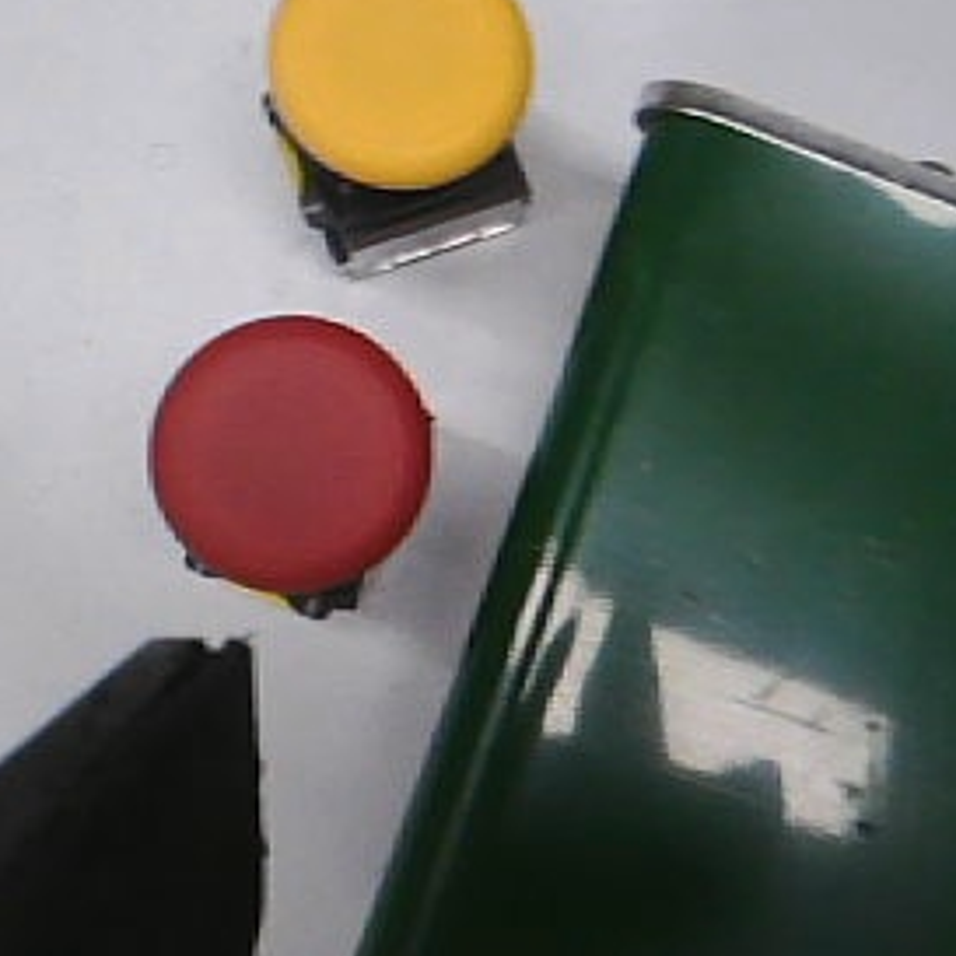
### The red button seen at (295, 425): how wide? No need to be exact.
0.04 meters.

